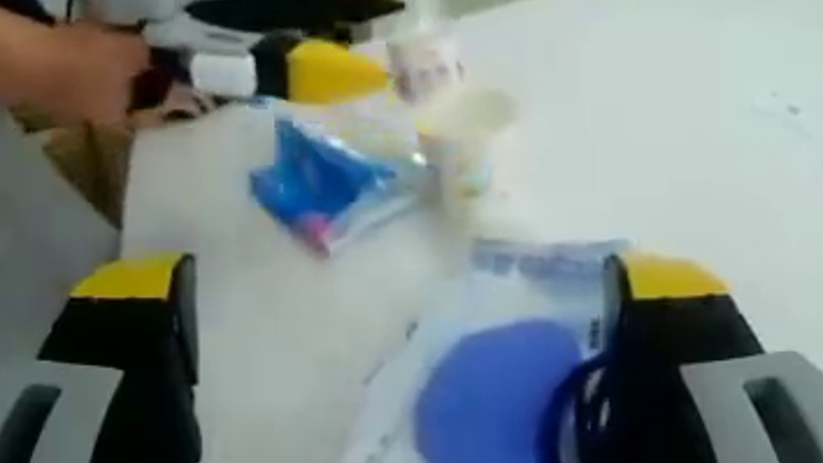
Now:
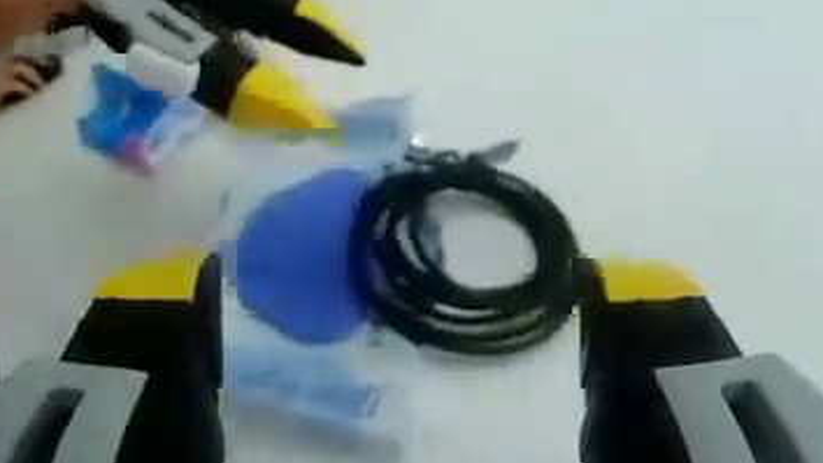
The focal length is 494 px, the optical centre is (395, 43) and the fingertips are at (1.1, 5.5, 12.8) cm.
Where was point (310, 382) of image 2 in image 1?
out of view
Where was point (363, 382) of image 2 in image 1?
out of view
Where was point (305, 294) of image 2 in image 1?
[487, 454]
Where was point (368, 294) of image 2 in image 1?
out of view
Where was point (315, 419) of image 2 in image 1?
out of view
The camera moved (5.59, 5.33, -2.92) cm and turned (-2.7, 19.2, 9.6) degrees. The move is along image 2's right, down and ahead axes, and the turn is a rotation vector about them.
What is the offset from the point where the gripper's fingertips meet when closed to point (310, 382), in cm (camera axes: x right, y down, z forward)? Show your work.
Same point in image 1: out of view, so can't triangulate
Depth by eye: about 15.8 cm
Right of the camera: about -3.3 cm
Down from the camera: about 13.3 cm
From the fingertips = (right, down, depth) - fingertips = (-3.3, 13.3, 15.8) - (1.1, 5.5, 12.8) = (-4.4, 7.8, 3.0) cm
Between the fingers? no
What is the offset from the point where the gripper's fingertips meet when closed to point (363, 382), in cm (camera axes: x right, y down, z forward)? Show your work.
Same point in image 1: out of view, so can't triangulate
Depth by eye: about 16.3 cm
Right of the camera: about -1.3 cm
Down from the camera: about 13.5 cm
From the fingertips = (right, down, depth) - fingertips = (-1.3, 13.5, 16.3) - (1.1, 5.5, 12.8) = (-2.4, 8.0, 3.5) cm
Between the fingers? no
